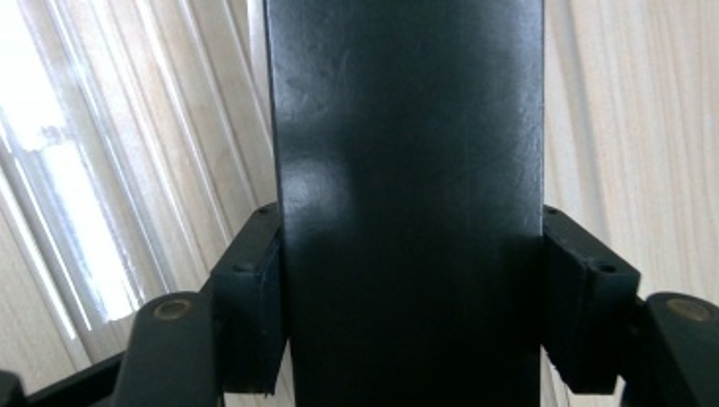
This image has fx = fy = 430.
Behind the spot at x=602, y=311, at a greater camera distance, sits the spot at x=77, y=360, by 5.7 centimeters.
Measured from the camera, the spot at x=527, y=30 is 7.4 centimeters away.
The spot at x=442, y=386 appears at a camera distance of 8.1 centimeters.
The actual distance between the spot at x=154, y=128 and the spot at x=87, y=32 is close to 3.0 centimeters.
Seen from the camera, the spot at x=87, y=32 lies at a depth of 11.6 centimeters.
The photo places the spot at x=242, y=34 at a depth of 12.5 centimeters.
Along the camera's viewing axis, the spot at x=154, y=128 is 12.3 centimeters out.
